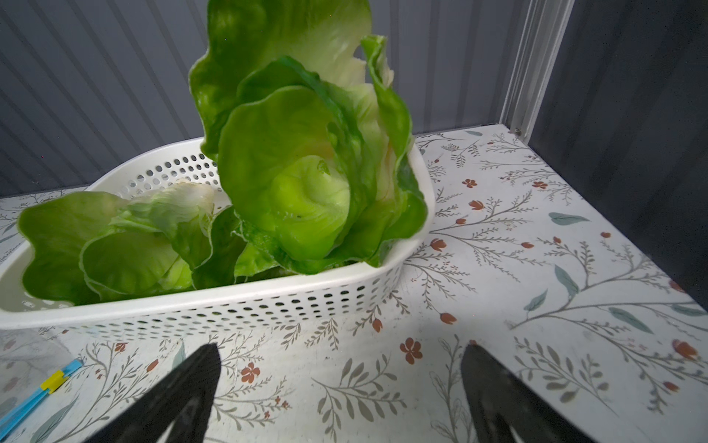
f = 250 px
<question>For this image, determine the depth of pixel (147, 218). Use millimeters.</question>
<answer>185 mm.</answer>
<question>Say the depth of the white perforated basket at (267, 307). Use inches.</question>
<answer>6.9 in.</answer>
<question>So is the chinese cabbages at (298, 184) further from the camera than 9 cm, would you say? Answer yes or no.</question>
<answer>Yes.</answer>
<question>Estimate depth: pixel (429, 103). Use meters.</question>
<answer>0.421 m.</answer>
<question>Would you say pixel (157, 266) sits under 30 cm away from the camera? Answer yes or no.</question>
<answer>Yes.</answer>
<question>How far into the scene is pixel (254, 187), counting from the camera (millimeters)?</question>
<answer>145 mm.</answer>
